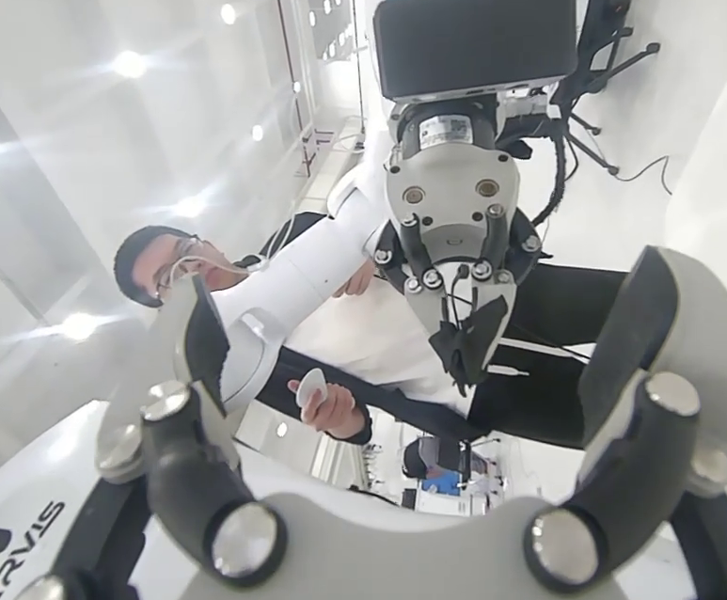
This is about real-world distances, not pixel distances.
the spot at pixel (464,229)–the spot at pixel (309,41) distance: 25 ft
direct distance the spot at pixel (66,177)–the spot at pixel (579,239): 15 ft
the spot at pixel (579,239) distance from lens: 9 ft
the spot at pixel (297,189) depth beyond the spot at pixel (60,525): 21 ft
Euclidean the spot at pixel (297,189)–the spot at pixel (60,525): 22 ft
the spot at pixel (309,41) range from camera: 21 ft
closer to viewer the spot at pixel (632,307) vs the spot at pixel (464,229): the spot at pixel (632,307)
